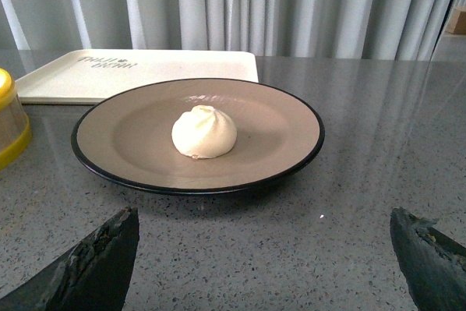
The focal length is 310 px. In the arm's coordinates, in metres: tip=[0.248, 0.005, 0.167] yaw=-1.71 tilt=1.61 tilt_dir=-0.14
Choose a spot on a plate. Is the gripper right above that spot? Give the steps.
Plate: at (121, 141)
Spot straight below the gripper: below the image
Error right in the image ≈ -0.112 m
Error up in the image ≈ 0.178 m
Image right, in the arm's axes = (cos(yaw), sin(yaw)) = (cos(-1.71), sin(-1.71)) = (-0.139, -0.990)
Image up, in the arm's axes = (-sin(yaw), cos(yaw)) = (0.990, -0.139)
Move = error right · image right + error up · image up = -0.112 · (-0.139, -0.990) + 0.178 · (0.990, -0.139) = (0.192, 0.086) m
New position = tip + move = (0.248, 0.005) + (0.192, 0.086) = (0.440, 0.091) m
Length of the move = √(0.192² + 0.086²) = 0.210 m
Lined up (within 0.02 m)? 0.210 ≥ 0.02, so no
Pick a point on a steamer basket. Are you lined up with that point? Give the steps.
Steamer basket: at (6, 123)
Spot straight below the gripper: below the image
Error right in the image ≈ -0.234 m
Error up in the image ≈ 0.204 m
Image right, in the arm's axes = (cos(yaw), sin(yaw)) = (cos(-1.71), sin(-1.71)) = (-0.139, -0.990)
Image up, in the arm's axes = (-sin(yaw), cos(yaw)) = (0.990, -0.139)
Move = error right · image right + error up · image up = -0.234 · (-0.139, -0.990) + 0.204 · (0.990, -0.139) = (0.234, 0.203) m
New position = tip + move = (0.248, 0.005) + (0.234, 0.203) = (0.482, 0.208) m
Length of the move = √(0.234² + 0.203²) = 0.310 m
Lined up (within 0.02 m)? 0.310 ≥ 0.02, so no
